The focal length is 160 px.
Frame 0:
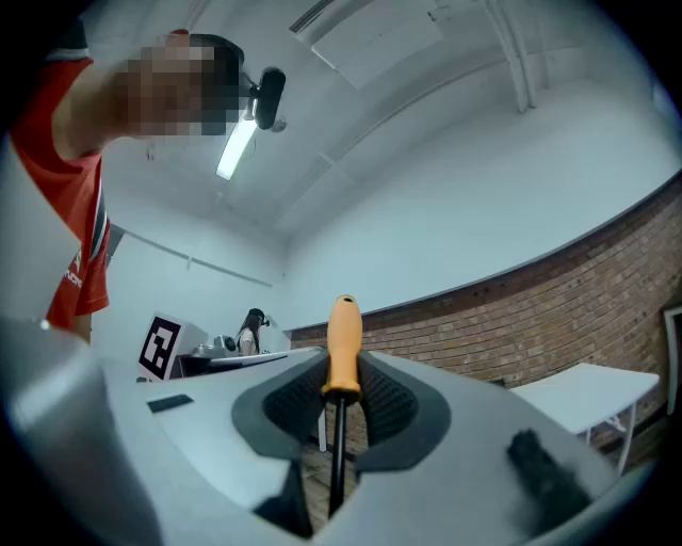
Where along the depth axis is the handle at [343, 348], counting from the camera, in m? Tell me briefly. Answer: About 0.10 m.
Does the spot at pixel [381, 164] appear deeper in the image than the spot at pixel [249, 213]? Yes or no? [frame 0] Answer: No.
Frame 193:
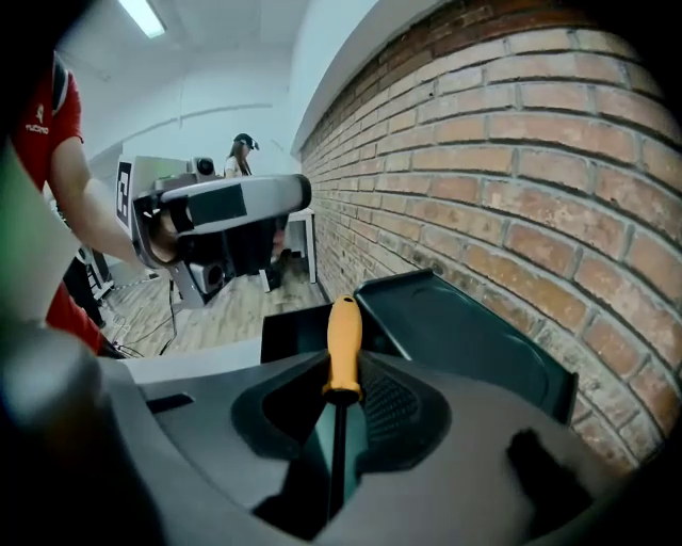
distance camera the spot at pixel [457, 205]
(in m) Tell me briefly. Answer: Depth: 0.27 m.
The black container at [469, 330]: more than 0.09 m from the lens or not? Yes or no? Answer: Yes.
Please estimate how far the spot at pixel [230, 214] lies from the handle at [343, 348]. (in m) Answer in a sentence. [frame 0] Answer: It's about 3.11 m.
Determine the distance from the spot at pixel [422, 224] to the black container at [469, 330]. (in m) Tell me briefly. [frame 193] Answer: Looks like 0.29 m.
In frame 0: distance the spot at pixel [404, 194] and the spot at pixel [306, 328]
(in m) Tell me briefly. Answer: Close to 2.00 m.
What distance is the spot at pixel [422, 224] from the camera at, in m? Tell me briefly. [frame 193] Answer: 0.36 m.
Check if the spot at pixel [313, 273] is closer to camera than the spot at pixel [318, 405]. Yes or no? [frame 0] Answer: No.
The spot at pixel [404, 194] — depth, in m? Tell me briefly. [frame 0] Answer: About 1.48 m.
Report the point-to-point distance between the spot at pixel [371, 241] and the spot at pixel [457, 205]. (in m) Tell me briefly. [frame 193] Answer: 0.36 m
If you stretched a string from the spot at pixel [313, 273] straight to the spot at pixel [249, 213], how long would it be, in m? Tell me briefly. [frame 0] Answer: About 1.69 m, straight-line.
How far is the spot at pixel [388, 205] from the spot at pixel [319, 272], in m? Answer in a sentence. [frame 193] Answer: It's about 1.20 m.
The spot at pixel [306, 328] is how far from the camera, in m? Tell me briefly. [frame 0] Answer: Roughly 2.08 m from the viewpoint.
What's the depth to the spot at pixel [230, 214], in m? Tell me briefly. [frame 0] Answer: Around 2.32 m.
